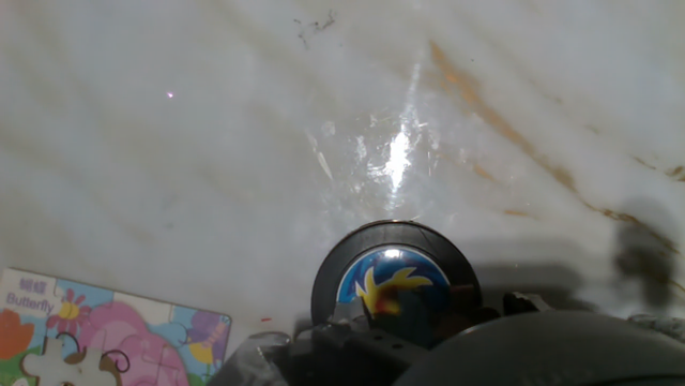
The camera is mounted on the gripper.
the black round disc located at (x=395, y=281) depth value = 199 mm.
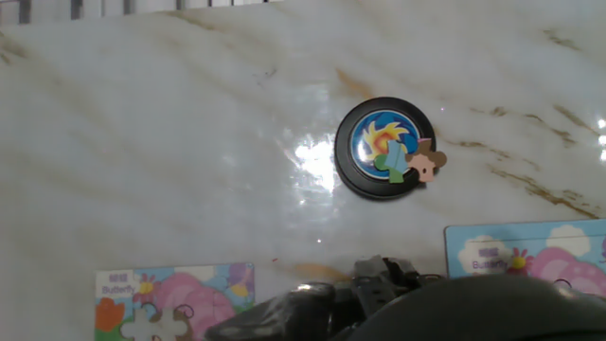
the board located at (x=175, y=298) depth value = 326 mm.
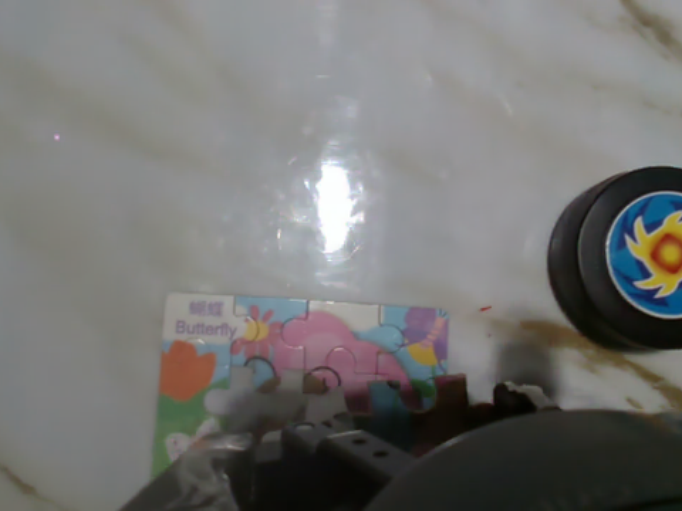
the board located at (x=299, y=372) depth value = 271 mm.
